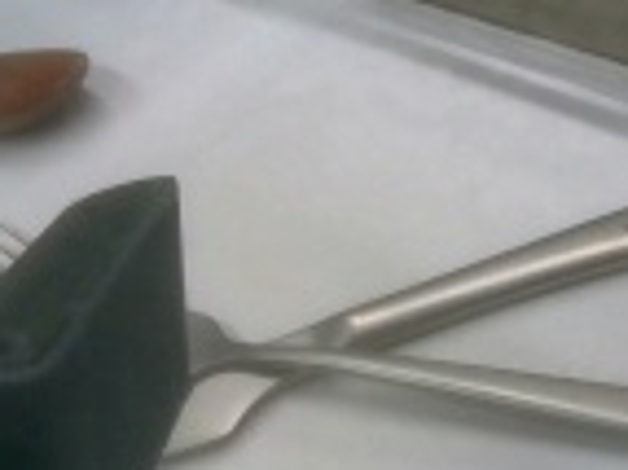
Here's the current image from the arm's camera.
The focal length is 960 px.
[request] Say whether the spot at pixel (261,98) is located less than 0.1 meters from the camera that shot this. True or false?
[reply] false
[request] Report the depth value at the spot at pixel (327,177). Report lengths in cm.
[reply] From the viewpoint of this photo, the spot at pixel (327,177) is 26.1 centimeters away.
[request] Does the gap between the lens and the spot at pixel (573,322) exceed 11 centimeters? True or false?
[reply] true
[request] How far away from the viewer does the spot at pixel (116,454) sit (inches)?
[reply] The spot at pixel (116,454) lies at roughly 3.2 inches from the camera.
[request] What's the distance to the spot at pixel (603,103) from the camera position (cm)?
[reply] The camera sees the spot at pixel (603,103) at a depth of 25.4 centimeters.
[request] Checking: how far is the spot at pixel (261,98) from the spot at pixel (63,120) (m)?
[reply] A string stretched from the spot at pixel (261,98) to the spot at pixel (63,120) would measure 0.065 meters.
